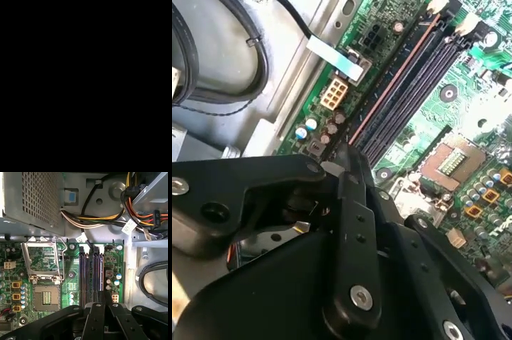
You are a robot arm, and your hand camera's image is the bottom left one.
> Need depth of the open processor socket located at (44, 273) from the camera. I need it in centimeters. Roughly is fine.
about 21 centimeters
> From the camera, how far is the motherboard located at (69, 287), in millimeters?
about 215 millimeters
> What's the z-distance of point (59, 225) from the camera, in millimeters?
about 185 millimeters
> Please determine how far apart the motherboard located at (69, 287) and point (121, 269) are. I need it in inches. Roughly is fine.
about 3 inches
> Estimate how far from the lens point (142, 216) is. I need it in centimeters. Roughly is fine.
about 18 centimeters
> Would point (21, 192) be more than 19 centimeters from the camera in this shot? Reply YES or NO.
NO
